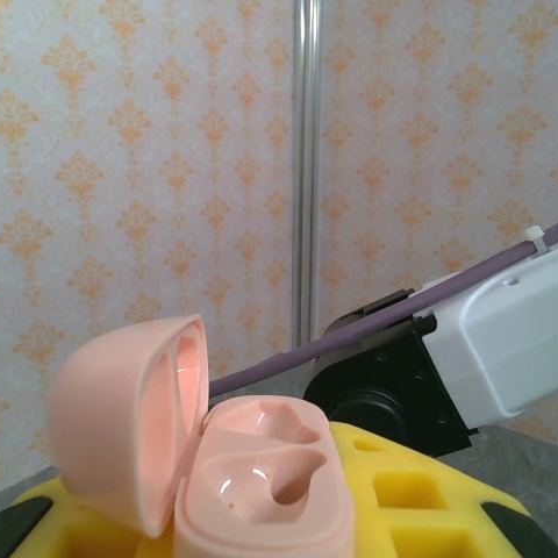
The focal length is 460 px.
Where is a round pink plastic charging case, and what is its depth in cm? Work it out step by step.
Location: (259, 487)
Opposite edges: (48, 436), (329, 436)
Size in the image = 329 - 48 = 281 px
Actual size ≈ 4.0 cm
Distance = focal length × actual size / size in the image = 460 × 4.0 / 281 = 6.5 cm
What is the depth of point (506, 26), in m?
0.593
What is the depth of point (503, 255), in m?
0.191
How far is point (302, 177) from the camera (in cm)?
81.7
